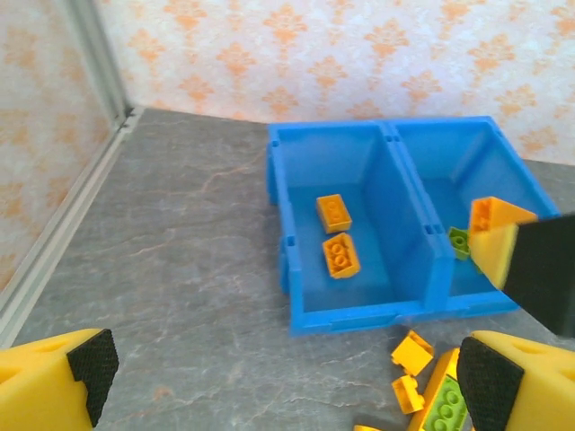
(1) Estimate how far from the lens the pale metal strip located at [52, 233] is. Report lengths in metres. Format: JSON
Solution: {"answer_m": 0.481}
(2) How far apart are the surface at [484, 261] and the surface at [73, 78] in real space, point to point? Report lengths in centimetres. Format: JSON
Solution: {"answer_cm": 58.7}
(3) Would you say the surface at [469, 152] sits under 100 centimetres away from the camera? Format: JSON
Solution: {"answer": true}
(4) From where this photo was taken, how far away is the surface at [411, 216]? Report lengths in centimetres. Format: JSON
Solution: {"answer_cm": 38.3}
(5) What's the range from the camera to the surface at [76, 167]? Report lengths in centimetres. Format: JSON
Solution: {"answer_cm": 56.6}
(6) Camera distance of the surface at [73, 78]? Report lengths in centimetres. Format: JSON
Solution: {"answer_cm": 52.5}
